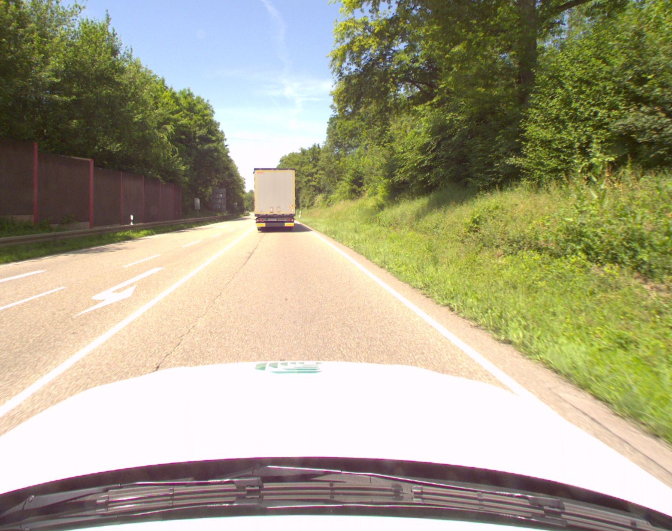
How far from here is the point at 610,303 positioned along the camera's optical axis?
606 cm

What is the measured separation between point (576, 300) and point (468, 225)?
21.4ft

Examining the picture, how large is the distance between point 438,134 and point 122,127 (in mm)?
20433

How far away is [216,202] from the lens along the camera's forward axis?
64469 millimetres

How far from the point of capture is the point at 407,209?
19.5 metres

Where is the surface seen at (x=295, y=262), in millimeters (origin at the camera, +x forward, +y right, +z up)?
(11352, -1183, 115)

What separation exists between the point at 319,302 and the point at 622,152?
7.54m

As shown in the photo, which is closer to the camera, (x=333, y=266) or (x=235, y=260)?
(x=333, y=266)

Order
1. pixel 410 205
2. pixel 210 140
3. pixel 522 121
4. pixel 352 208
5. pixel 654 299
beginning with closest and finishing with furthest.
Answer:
pixel 654 299, pixel 522 121, pixel 410 205, pixel 352 208, pixel 210 140

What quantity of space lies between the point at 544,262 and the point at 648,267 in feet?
5.87

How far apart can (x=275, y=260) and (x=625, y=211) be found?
777 centimetres

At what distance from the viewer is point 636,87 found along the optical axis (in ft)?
27.7

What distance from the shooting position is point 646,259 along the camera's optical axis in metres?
6.16

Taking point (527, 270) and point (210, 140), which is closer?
point (527, 270)

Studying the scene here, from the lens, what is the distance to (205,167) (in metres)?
53.1

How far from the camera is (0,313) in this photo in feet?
19.0

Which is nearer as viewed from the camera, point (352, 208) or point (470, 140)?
point (470, 140)

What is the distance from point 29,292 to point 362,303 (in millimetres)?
6342

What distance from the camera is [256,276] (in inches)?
356

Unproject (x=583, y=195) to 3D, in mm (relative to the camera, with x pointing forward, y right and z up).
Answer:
(8731, 4750, 1402)

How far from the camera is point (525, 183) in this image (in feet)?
38.4

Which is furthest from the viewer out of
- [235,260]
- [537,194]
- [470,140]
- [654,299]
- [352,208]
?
[352,208]

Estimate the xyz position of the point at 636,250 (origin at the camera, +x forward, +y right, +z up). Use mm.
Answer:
(6504, 4149, 270)
